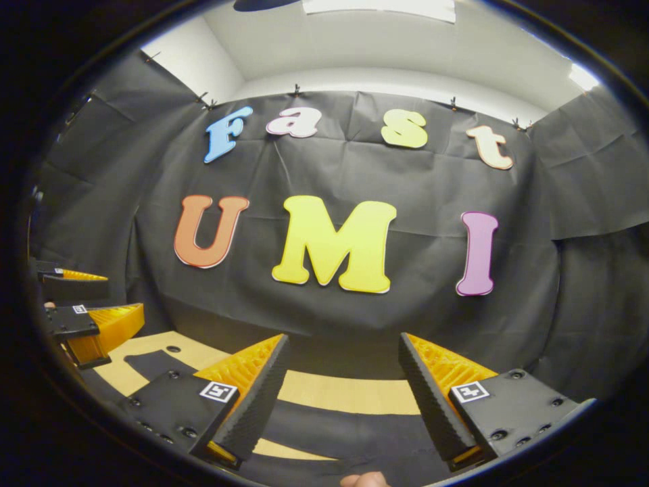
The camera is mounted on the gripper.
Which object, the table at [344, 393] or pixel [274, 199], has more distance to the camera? Pixel [274, 199].
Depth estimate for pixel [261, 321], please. About 0.63 m.
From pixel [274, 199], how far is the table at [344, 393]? About 0.73 m.
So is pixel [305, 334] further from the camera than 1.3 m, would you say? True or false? False.
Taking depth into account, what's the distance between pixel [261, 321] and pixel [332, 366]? About 0.29 m.
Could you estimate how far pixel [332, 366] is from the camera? About 0.62 m.
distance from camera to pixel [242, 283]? About 0.64 m.
